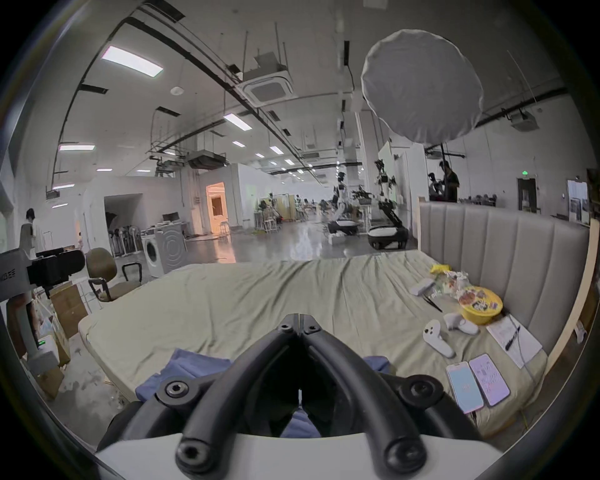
closer to camera (the spot at (x=392, y=246) vs the spot at (x=375, y=267))	The spot at (x=375, y=267).
the spot at (x=157, y=229)-the spot at (x=172, y=110) closer to camera	The spot at (x=157, y=229).
the spot at (x=290, y=216) range from camera	7.63m.
farther one between the spot at (x=198, y=358) and the spot at (x=291, y=161)	The spot at (x=291, y=161).
